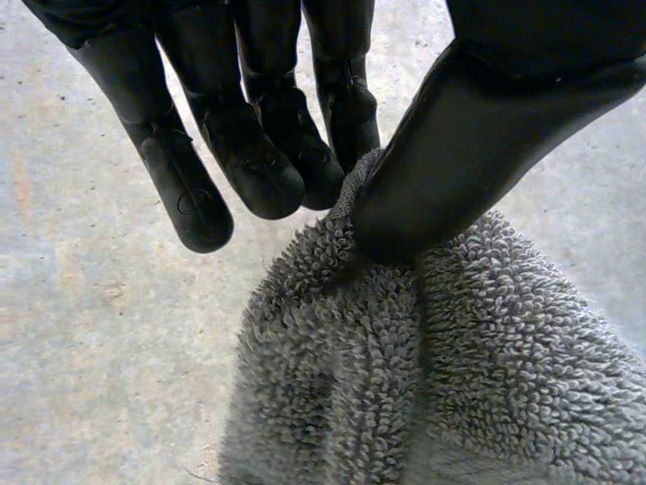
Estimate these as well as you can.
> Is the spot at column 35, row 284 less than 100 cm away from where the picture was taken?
Yes
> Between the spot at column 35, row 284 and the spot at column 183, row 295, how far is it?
20.7 cm
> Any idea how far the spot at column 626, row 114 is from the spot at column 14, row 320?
148.7 cm
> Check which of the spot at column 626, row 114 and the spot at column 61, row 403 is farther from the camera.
The spot at column 626, row 114
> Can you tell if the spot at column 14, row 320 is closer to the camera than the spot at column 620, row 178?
Yes
